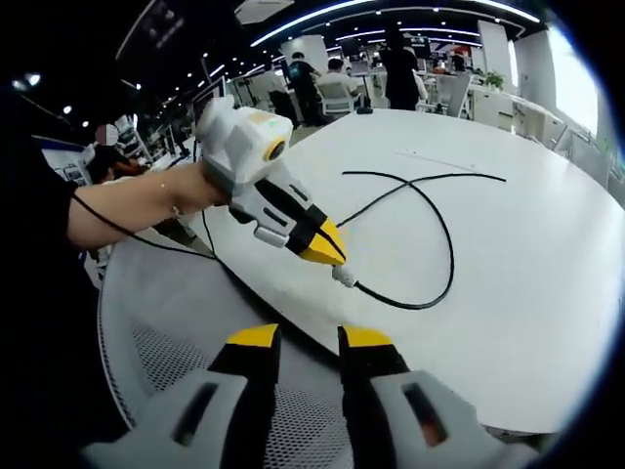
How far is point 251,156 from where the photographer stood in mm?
144

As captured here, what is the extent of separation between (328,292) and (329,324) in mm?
55

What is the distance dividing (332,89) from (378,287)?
2648 millimetres

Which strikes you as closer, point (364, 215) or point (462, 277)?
point (462, 277)

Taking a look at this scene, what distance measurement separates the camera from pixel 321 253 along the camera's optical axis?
194 millimetres

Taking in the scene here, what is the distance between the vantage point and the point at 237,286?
38.0 cm

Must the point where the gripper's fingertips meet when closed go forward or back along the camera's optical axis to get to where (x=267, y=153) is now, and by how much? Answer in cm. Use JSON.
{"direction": "forward", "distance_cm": 2.8}

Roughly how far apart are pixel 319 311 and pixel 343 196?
0.281 metres

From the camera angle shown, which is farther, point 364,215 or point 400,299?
point 364,215

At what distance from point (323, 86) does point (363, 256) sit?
2619 mm

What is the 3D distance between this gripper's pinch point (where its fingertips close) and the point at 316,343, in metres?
0.175

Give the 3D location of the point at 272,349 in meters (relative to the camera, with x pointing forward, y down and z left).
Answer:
(0.084, 0.052, 0.019)

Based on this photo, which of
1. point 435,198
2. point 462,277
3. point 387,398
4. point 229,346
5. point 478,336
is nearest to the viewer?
point 387,398

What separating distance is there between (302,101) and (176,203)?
3.557 m

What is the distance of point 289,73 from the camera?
99.98 inches

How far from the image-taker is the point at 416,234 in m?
0.347

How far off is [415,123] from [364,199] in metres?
0.619

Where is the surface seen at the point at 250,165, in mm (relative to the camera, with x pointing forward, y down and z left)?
(150, -56, 49)

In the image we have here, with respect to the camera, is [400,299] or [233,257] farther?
[233,257]

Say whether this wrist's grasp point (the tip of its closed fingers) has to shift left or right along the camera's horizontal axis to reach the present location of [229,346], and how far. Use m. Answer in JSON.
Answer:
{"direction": "left", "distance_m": 0.043}

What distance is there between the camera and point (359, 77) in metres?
2.560

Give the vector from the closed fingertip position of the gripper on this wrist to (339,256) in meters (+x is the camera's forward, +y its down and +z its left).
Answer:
(0.079, -0.042, -0.022)

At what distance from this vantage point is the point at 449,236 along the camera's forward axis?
320mm

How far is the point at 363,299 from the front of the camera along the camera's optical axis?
29.4 cm

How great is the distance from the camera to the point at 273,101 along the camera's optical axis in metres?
3.147

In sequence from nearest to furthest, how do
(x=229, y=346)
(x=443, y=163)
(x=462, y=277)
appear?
(x=229, y=346)
(x=462, y=277)
(x=443, y=163)

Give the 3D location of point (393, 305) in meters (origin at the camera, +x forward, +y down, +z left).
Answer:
(0.272, 0.099, -0.116)
